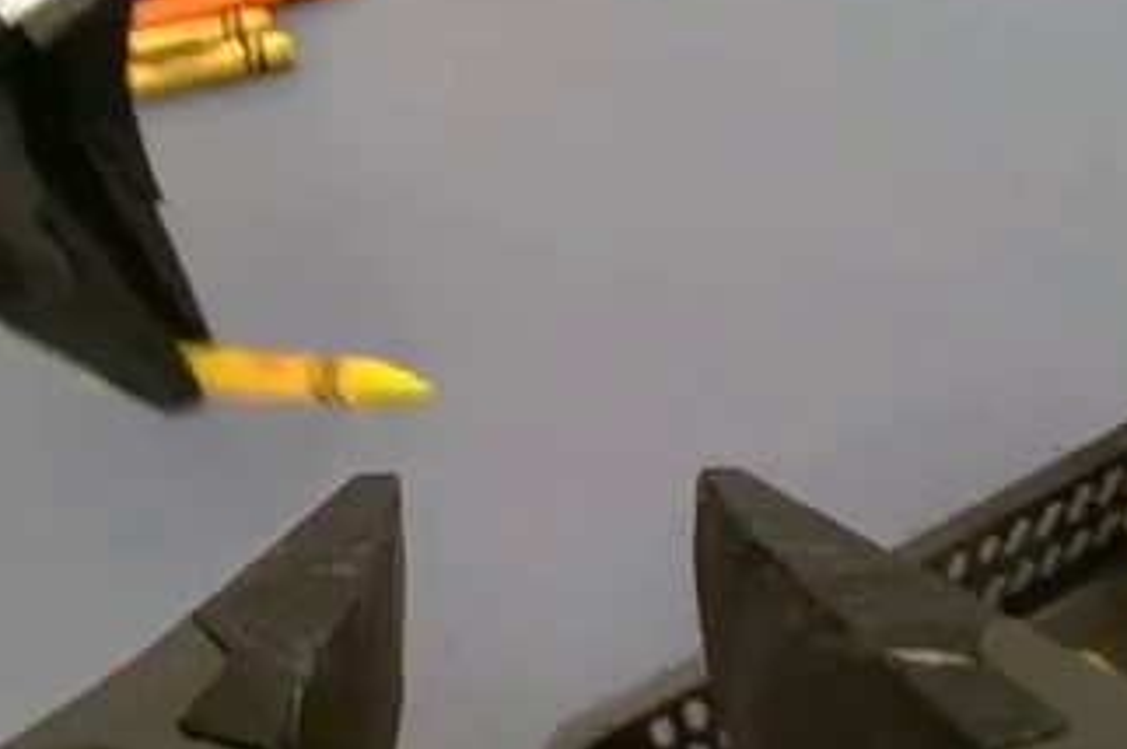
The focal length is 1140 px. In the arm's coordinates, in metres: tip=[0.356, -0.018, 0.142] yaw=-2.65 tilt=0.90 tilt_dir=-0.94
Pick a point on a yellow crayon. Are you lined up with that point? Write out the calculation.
Yellow crayon: at (246, 372)
Spot straight below the gripper: (590, 733)
Error right in the picture ~ -0.066 m
Error up in the picture ~ 0.075 m
Picture right, in the arm's axes = (cos(yaw), sin(yaw)) = (cos(-2.65), sin(-2.65)) = (-0.882, -0.472)
Picture up, in the arm's axes = (-sin(yaw), cos(yaw)) = (0.472, -0.882)
Move = error right * picture right + error up * picture up = -0.066 * (-0.882, -0.472) + 0.075 * (0.472, -0.882) = (0.094, -0.035) m
New position = tip + move = (0.356, -0.018) + (0.094, -0.035) = (0.450, -0.053) m
Length of the move = sqrt(0.094**2 + (-0.035)**2) = 0.100 m
Lined up (within 0.02 m)? 0.100 >= 0.02, so no
